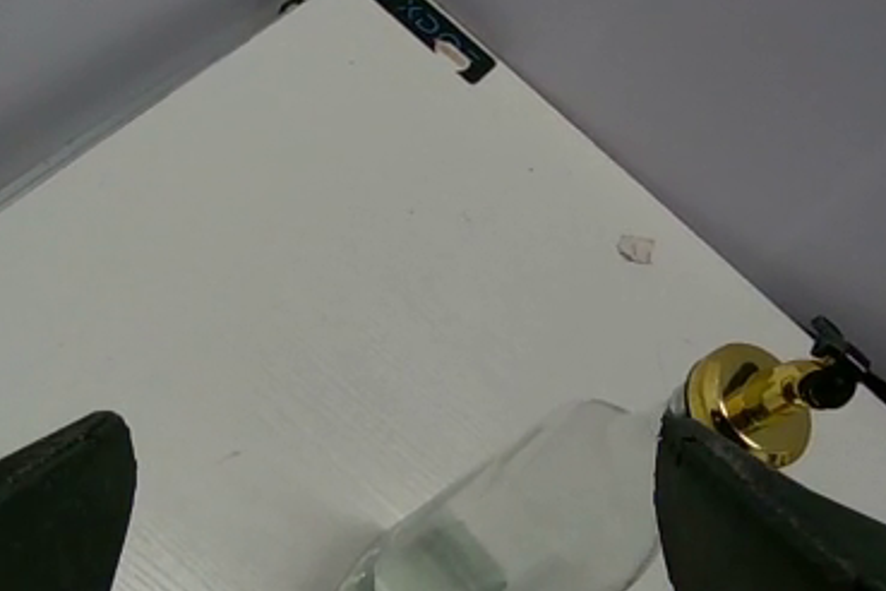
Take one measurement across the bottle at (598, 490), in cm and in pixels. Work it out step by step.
Real span ≈ 5.5 cm
Endpoints: (547, 419), (649, 562)
Span in the image = √((649 - 547)² + (562 - 419)²) = 176 px
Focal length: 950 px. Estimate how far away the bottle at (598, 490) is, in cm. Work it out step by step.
Distance = focal length × real span / span in the image = 950 × 5.5 / 176 = 29.7 cm
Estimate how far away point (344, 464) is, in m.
0.478
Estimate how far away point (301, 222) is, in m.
0.534
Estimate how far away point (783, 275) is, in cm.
67.1
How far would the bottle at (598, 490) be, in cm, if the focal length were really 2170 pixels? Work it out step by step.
Distance = focal length × real span / span in the image = 2170 × 5.5 / 176 = 67.8 cm
